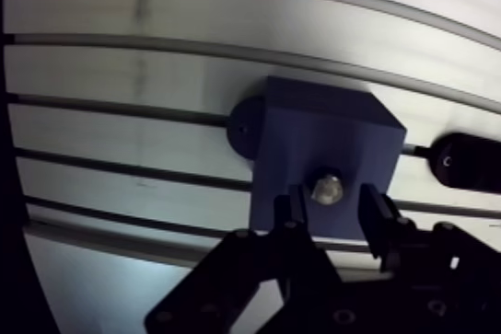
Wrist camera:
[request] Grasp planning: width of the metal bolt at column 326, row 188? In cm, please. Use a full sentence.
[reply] Edge to edge, the metal bolt at column 326, row 188 spans 1.6 cm.
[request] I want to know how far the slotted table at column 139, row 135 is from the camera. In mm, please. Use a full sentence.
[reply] In camera coordinates, the slotted table at column 139, row 135 has a depth of 250 mm.
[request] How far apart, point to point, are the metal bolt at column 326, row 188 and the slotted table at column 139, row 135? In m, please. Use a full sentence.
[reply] The distance of the metal bolt at column 326, row 188 from the slotted table at column 139, row 135 is about 0.147 m.
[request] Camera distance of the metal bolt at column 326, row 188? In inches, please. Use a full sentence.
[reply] Looking through the camera, the metal bolt at column 326, row 188 is about 7.1 in away.
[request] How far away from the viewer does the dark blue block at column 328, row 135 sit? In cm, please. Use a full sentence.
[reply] The camera is separated from the dark blue block at column 328, row 135 by 17.8 cm.
